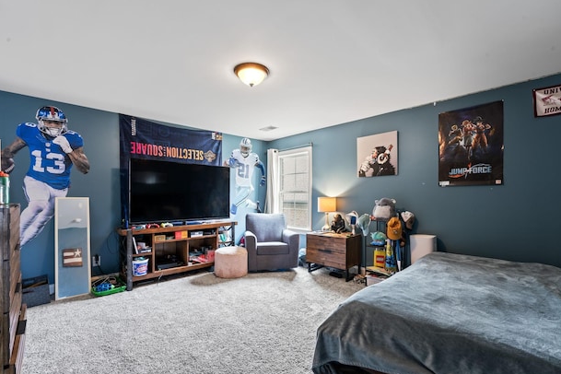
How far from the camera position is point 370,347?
1.45 metres

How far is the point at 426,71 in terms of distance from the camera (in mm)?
2544

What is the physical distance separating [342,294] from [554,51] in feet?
9.92

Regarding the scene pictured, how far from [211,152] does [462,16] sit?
154 inches

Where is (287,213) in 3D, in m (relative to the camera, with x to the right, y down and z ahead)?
(0.15, 0.52, 5.37)

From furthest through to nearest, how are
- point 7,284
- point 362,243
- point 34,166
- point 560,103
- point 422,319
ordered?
point 362,243 > point 34,166 > point 560,103 > point 422,319 > point 7,284

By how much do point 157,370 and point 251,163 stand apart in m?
3.94

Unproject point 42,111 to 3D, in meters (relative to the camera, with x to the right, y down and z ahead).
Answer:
(-2.86, -0.92, 3.24)

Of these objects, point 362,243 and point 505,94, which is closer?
point 505,94

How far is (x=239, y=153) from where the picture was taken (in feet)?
17.1

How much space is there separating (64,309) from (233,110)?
2976 millimetres

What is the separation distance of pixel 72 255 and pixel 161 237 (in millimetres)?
996

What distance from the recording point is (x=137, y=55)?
2.25 metres

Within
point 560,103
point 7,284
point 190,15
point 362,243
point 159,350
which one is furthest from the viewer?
point 362,243

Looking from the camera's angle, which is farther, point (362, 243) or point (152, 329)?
point (362, 243)

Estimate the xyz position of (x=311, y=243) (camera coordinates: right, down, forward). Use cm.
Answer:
(48, 87, 416)

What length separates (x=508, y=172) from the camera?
2.89m

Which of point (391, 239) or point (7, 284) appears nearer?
point (7, 284)

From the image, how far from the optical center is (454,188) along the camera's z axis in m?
3.25

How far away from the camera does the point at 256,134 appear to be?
5.17 m

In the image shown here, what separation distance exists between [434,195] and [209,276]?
324 cm

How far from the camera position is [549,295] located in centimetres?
177

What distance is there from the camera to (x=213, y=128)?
4.68 metres
